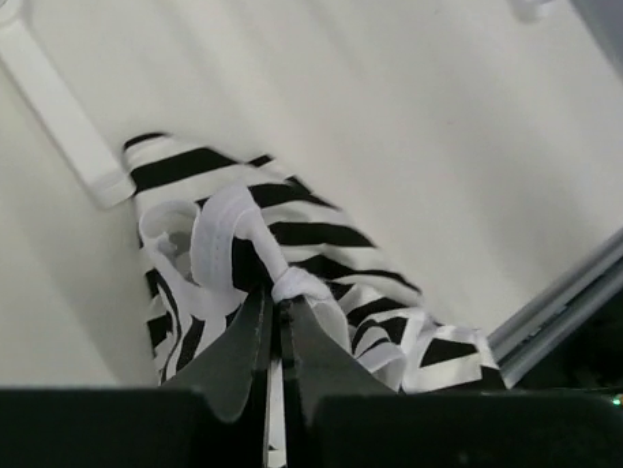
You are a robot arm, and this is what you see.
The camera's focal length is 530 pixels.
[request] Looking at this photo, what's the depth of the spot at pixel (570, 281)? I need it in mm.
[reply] Maybe 535 mm.
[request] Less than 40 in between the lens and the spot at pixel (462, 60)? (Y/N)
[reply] Y.
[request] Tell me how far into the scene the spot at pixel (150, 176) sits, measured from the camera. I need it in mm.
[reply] Around 402 mm.
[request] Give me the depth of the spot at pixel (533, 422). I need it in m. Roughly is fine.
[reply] Looks like 0.03 m.
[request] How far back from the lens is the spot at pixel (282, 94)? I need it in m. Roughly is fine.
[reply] 0.47 m from the camera.
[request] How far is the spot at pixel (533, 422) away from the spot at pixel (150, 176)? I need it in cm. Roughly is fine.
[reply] Estimated: 40 cm.
